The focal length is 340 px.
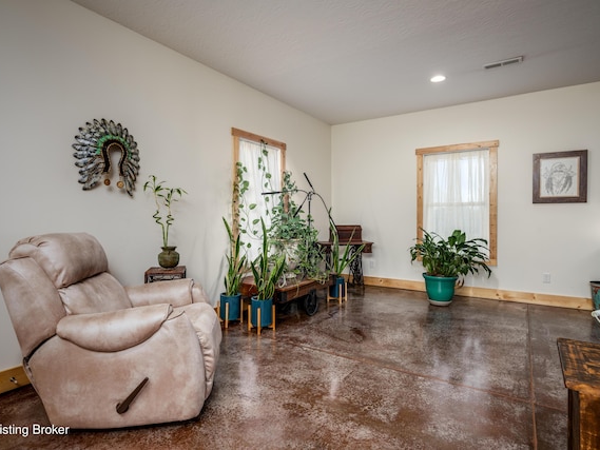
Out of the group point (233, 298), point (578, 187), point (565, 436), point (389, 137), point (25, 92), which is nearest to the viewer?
point (565, 436)

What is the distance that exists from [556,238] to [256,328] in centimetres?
412

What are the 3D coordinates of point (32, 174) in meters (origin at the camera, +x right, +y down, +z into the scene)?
(-1.93, -0.36, 2.40)

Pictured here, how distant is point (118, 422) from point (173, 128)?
2.66 m

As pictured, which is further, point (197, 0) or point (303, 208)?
point (303, 208)

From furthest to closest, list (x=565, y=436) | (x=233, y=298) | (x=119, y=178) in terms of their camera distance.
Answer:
(x=233, y=298), (x=119, y=178), (x=565, y=436)

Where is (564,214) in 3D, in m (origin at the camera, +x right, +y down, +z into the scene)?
(3.47, -0.14, 4.64)

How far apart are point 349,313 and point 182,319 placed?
2.74 meters

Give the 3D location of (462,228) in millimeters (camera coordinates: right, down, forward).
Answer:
(2437, 47, 5260)

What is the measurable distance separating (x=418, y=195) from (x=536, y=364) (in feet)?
10.5

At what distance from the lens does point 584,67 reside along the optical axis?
13.1 ft

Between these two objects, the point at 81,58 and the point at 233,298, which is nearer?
the point at 81,58

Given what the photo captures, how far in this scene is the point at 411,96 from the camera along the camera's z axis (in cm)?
485

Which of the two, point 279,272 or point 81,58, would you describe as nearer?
point 81,58

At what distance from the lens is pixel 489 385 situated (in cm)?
240

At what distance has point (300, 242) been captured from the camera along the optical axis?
4.03 meters

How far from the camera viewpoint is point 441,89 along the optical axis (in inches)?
181

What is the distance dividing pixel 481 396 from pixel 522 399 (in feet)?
0.78

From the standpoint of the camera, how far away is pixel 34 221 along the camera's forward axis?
2410 millimetres

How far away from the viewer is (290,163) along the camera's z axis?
5267 millimetres

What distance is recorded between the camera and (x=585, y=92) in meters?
4.50

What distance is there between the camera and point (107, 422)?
1762 mm

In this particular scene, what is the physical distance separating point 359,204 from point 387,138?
47.9 inches
